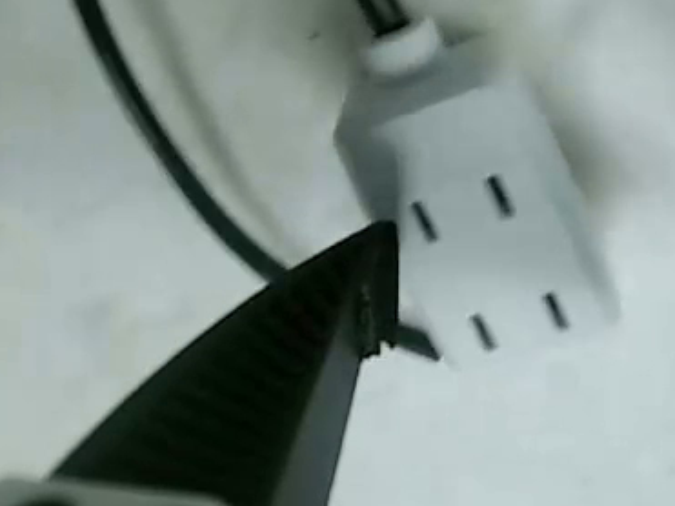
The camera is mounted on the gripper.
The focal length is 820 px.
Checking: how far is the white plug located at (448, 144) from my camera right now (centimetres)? 11.7
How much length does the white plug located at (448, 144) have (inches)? 2.2
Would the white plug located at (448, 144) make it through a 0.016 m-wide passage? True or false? false
